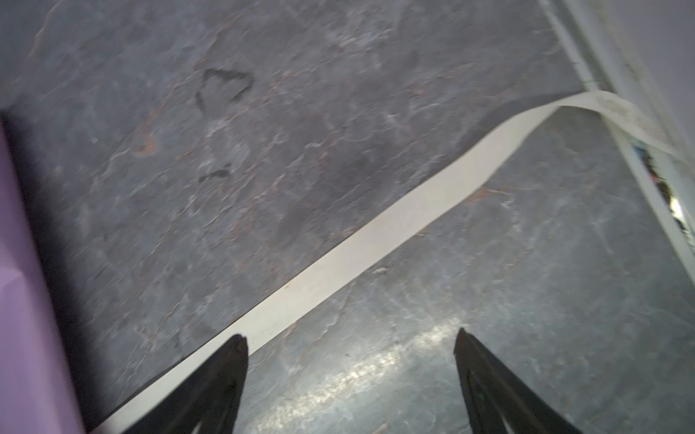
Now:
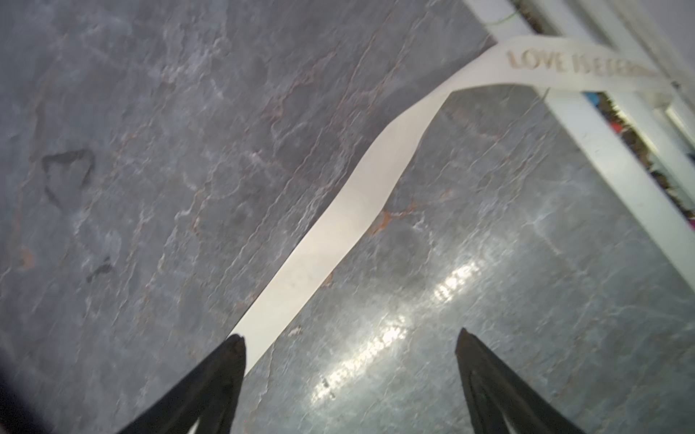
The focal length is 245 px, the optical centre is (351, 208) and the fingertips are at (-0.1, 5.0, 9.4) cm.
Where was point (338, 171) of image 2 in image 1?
[453, 146]
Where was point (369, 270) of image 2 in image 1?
[459, 231]
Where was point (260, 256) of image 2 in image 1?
[369, 197]
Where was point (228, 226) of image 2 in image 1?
[350, 165]
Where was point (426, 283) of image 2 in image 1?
[503, 253]
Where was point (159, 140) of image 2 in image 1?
[315, 84]
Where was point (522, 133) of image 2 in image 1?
[596, 156]
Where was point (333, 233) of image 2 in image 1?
[437, 193]
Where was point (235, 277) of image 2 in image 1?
[341, 210]
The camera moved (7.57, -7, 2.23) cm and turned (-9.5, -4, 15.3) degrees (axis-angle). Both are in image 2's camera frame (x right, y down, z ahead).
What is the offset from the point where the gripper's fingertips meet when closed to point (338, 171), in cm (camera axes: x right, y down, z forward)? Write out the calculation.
Same point in image 1: (453, 146)
Lens distortion: small
Corrected for the turn = (453, 146) rotated by (9.5, 4, -15.3) degrees = (453, 68)
Parallax in x = 453 - 338 = 115 px
Pixels from centre = 453 - 351 = 102 px
Depth = (focal length × move right - pixels from centre × move ahead) / parallax = (245 × 7.57 - 102 × 2.23) / 115 = (1854.65 - 227.46) / 115 = 1627.19 / 115 = 14.1 cm
Right of the camera = (x - centre x) × depth / focal length = (338 - 351) × 14.1 / 245 = -0.7 cm
Down from the camera = (y - centre y) × depth / focal length = (171 - 208) × 14.1 / 245 = -2.1 cm
Offset = (right, down, depth) - fingertips = (-0.7, -2.1, 14.1) - (-0.1, 5.0, 9.4) = (-0.6, -7.1, 4.7) cm
If I closed now, would that point be between the fingertips? no
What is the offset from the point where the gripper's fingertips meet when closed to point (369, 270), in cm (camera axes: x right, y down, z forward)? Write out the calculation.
Same point in image 1: (459, 231)
Lens distortion: small
Corrected for the turn = (459, 231) rotated by (9.5, 4, -15.3) degrees = (478, 158)
Parallax in y = 158 - 270 = -112 px
Pixels from centre = 158 - 208 = -50 px
Depth = (focal length × move down - pixels from centre × move ahead) / parallax = (245 × (-7) - (-50) × 2.23) / (-112) = (-1715 - (-111.5)) / (-112) = -1603.5 / (-112) = 14.3 cm
Right of the camera ≈ 1.1 cm
Down from the camera ≈ 3.4 cm
Offset = (right, down, depth) - fingertips = (1.1, 3.4, 14.3) - (-0.1, 5.0, 9.4) = (1.2, -1.6, 4.9) cm
If I closed now, would that point be between the fingertips? no
